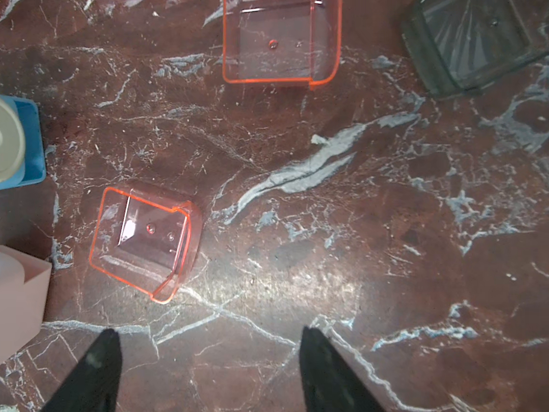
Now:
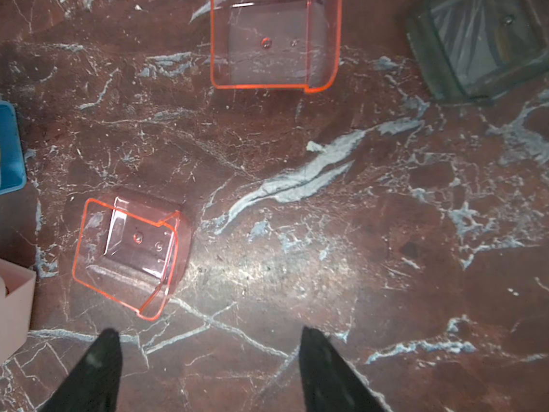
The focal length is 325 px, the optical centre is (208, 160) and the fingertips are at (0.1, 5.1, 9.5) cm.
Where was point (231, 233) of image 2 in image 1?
[240, 223]
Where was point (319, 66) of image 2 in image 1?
[322, 65]
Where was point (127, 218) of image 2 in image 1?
[140, 210]
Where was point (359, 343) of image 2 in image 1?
[364, 330]
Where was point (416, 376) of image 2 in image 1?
[420, 363]
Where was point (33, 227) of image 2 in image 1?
[51, 219]
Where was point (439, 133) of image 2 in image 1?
[435, 125]
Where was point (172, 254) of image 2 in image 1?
[184, 244]
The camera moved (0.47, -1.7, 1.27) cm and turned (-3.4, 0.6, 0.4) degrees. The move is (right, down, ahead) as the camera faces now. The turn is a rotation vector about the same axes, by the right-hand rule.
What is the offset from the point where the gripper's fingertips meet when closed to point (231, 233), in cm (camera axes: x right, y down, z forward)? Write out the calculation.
In image 1: (240, 223)
Lens distortion: small
Corrected for the turn = (240, 223) rotated by (3.4, -0.6, -0.4) degrees = (237, 203)
Parallax in y = 203 - 233 = -30 px
Pixels from centre = 203 - 160 = 43 px
Depth = (focal length * move down - pixels from centre * move ahead) / parallax = (325 * (-1.7) - 43 * 1.27) / (-30) = (-552.5 - 54.61) / (-30) = -607.11 / (-30) = 20.2 cm
Right of the camera ~ 1.4 cm
Down from the camera ~ 4.2 cm
Offset = (right, down, depth) - fingertips = (1.4, 4.2, 20.2) - (0.1, 5.1, 9.5) = (1.3, -0.9, 10.7) cm
Between the fingers? no
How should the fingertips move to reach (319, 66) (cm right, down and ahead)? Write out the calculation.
In image 1: (322, 65)
Lens distortion: small
Corrected for the turn = (322, 65) rotated by (3.4, -0.6, -0.4) degrees = (320, 43)
Parallax in y = 43 - 66 = -23 px
Pixels from centre = 43 - 160 = -117 px
Depth = (focal length * move down - pixels from centre * move ahead) / parallax = (325 * (-1.7) - (-117) * 1.27) / (-23) = (-552.5 - (-148.59)) / (-23) = -403.91 / (-23) = 17.6 cm
Right of the camera ~ 6.0 cm
Down from the camera ~ -4.7 cm
Offset = (right, down, depth) - fingertips = (6.0, -4.7, 17.6) - (0.1, 5.1, 9.5) = (5.9, -9.8, 8.1) cm
Between the fingers? no
